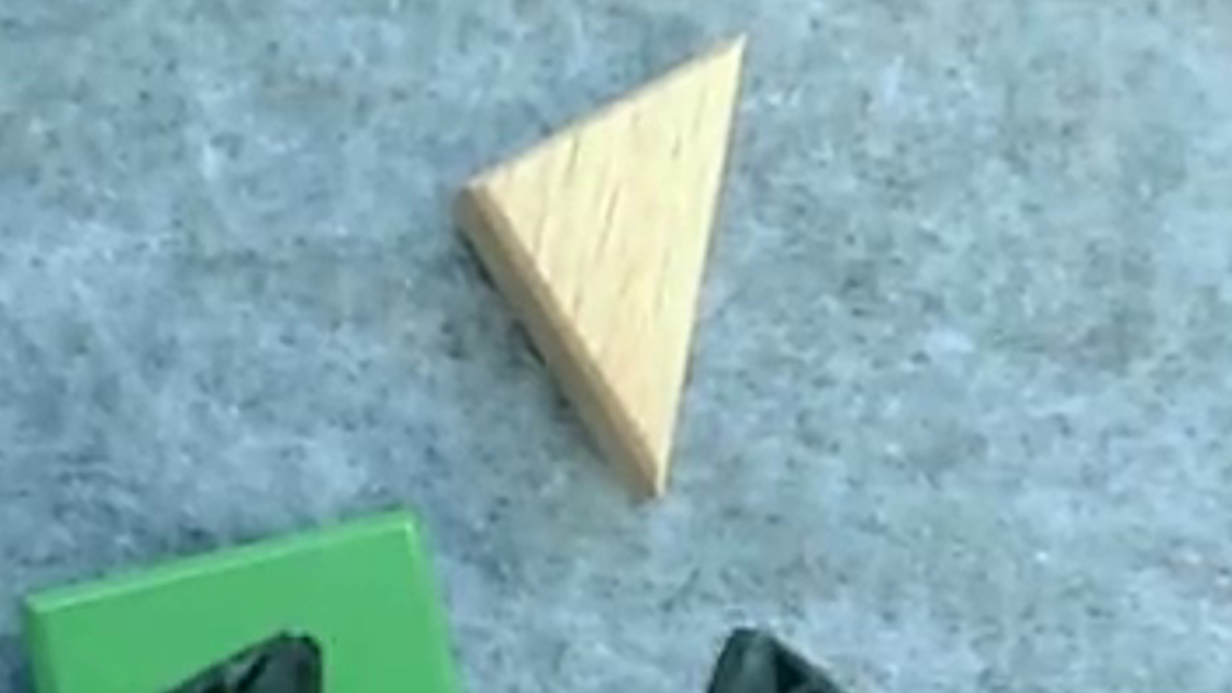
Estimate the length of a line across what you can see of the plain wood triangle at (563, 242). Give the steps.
Real span: about 2.4 cm
Edge pixels: (459, 223), (704, 268)
Apparent span = sqrt((704 - 459)^2 + (268 - 223)^2) = 249 px
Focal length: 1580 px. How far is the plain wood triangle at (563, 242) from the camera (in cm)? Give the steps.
Depth = focal length * real span / apparent span = 1580 * 2.4 / 249 = 15.2 cm
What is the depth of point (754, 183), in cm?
16.5
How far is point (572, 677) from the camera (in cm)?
15.1
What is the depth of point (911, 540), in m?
0.160
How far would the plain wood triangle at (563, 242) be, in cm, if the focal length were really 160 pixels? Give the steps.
Depth = focal length * real span / apparent span = 160 * 2.4 / 249 = 1.5 cm
